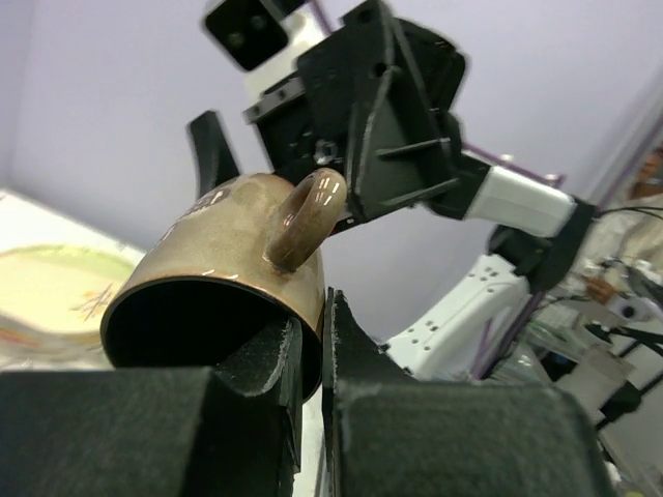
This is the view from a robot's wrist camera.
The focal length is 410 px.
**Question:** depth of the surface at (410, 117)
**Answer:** 8.0 in

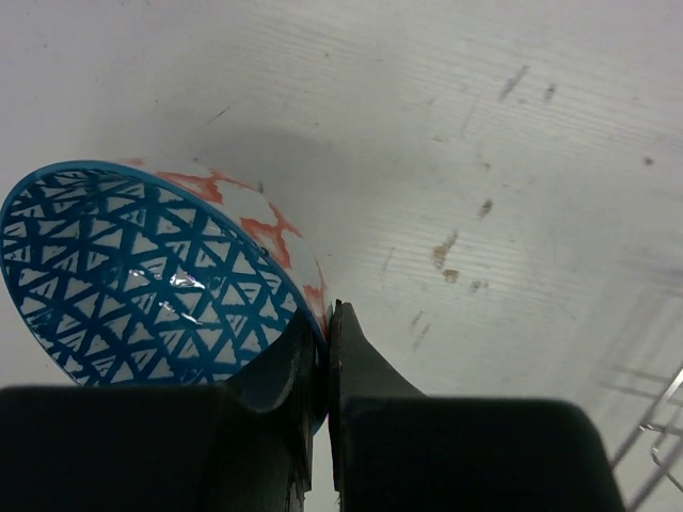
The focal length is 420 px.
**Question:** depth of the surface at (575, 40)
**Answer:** 6.4 in

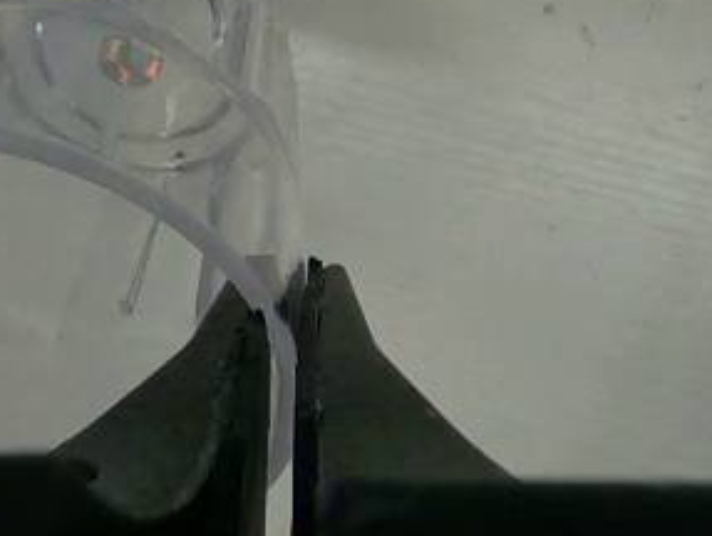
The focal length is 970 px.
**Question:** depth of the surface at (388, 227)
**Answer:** 11.3 in

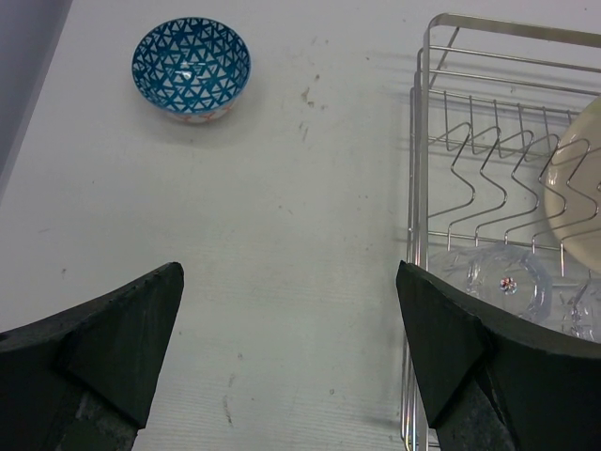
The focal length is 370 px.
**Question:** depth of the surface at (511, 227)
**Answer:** 15.7 in

